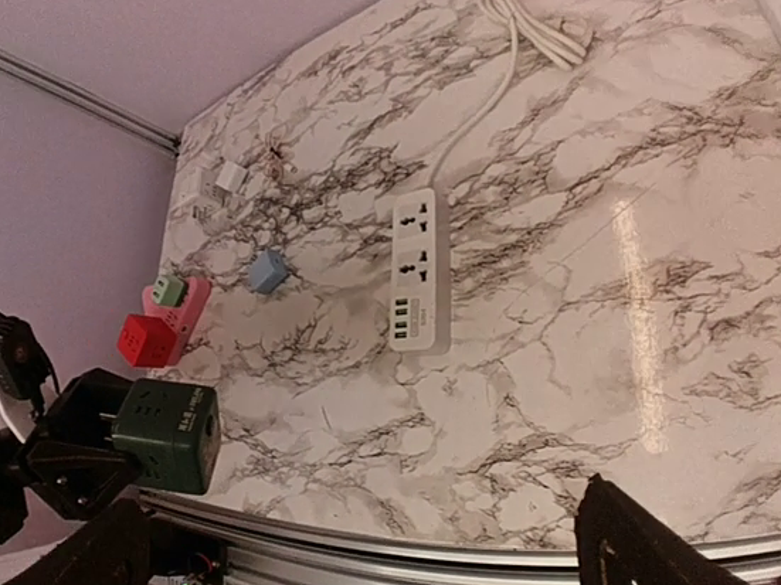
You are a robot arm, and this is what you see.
Question: Someone says the dark green plug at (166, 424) is farther from the camera than the red cube at (146, 339). Are they right?
Answer: No.

Question: Which of the red cube at (146, 339) or the white power strip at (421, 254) does not have the other one to its left, from the camera's view?
Answer: The red cube.

Question: If you cut the picture in two and binned the half with the red cube at (146, 339), which half, right or left, did you bin?
Answer: Left.

Question: Put a dot at the midpoint of the white power strip and the pink socket block at (182, 317): is the white power strip to the dot's left or right?
Answer: Right.

Question: Swinging the camera to the left, is the dark green plug lost from view earlier or later than the middle of the current shot?
Answer: Later.

Question: Would the dark green plug need a longer hook than the red cube at (146, 339) to pull it in to the camera?
Answer: No.

